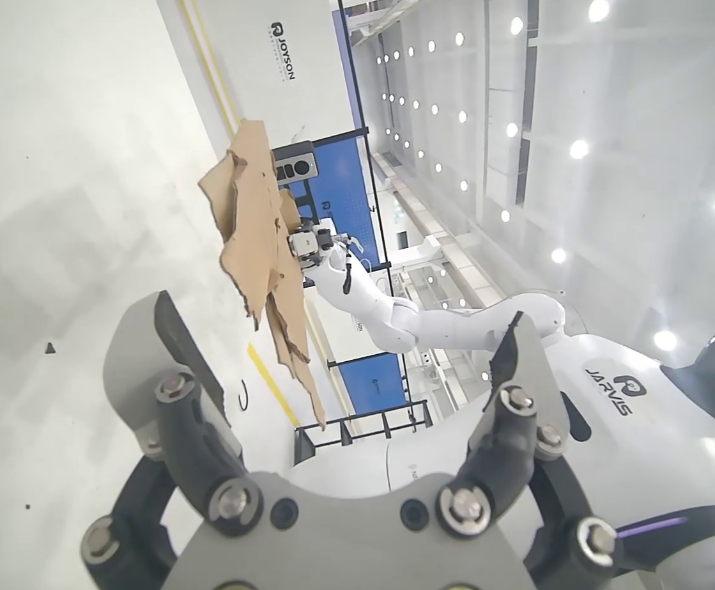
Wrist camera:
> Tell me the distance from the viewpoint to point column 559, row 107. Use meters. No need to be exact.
4.04 m
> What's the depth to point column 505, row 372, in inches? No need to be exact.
4 in
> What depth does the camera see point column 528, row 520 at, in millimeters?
350 mm
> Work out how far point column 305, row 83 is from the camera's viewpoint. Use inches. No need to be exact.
99 in
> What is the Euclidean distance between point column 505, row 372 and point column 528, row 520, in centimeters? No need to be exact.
39 cm
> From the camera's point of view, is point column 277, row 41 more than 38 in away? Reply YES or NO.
YES
